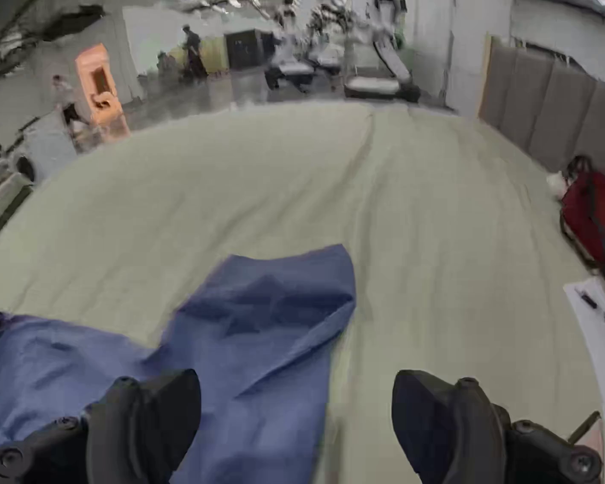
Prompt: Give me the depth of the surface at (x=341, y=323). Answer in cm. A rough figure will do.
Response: Around 19 centimeters

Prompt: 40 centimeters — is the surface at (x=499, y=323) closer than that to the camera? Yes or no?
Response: Yes

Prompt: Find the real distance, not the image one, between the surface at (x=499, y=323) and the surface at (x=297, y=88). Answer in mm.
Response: Around 3603 millimeters

